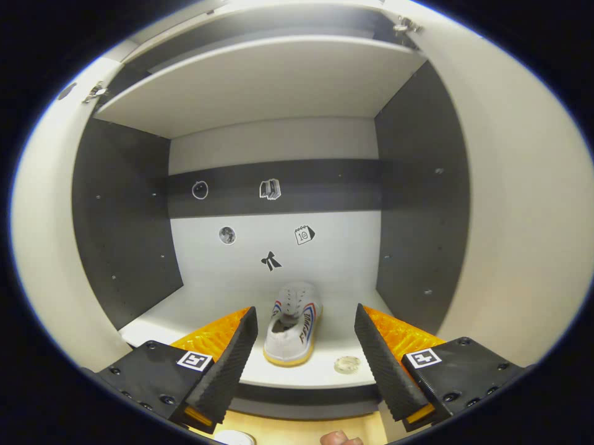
Q: Camera distance of the surface at (331, 122)? Roughly is fine.
A: 36 centimeters
Q: Depth to the surface at (304, 84), please. Roughly is fine.
A: 23 centimeters
Q: Distance between the surface at (213, 342) and the surface at (331, 122) please
Roughly is fine.
A: 44 centimeters
Q: The surface at (231, 86) vs the surface at (312, 204): is the first one nearer the camera?
A: Yes
